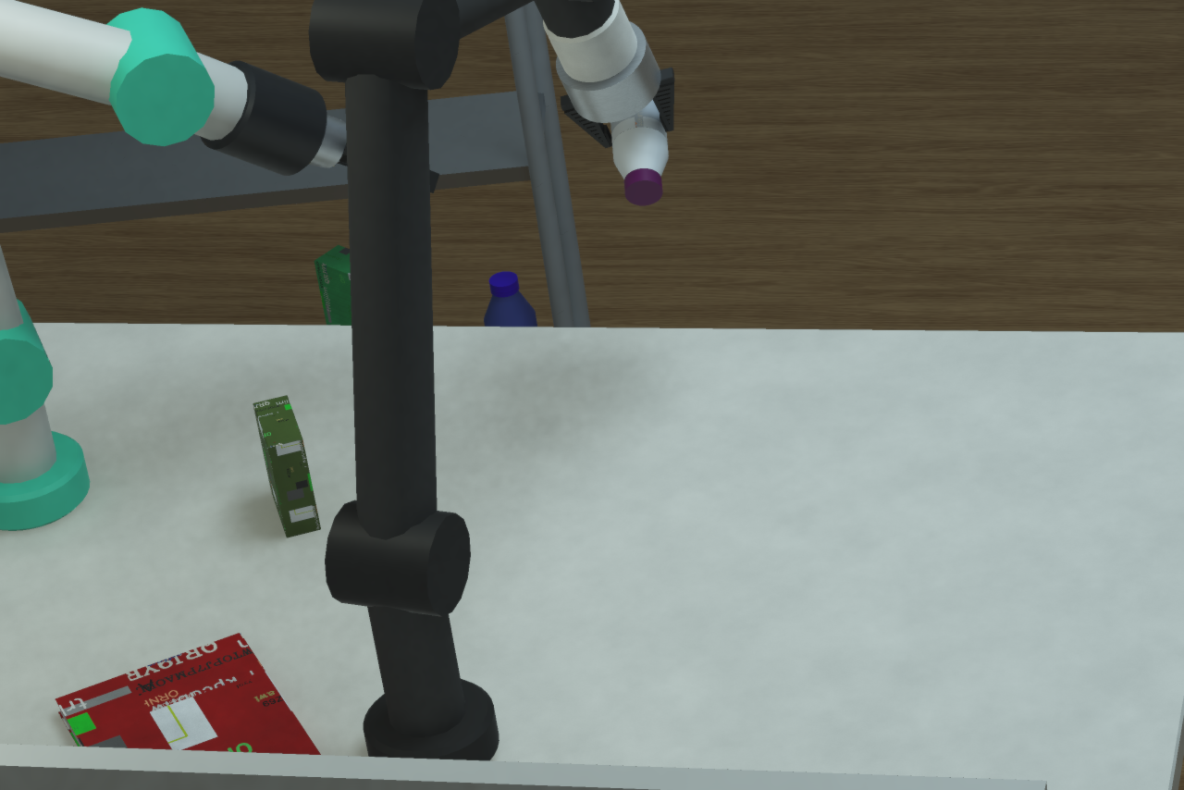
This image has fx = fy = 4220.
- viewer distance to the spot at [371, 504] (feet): 10
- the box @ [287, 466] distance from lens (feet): 11
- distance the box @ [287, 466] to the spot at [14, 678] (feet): 1
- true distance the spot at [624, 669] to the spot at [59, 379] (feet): 2
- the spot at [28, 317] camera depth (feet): 11
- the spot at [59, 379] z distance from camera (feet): 12
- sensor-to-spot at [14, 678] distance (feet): 11
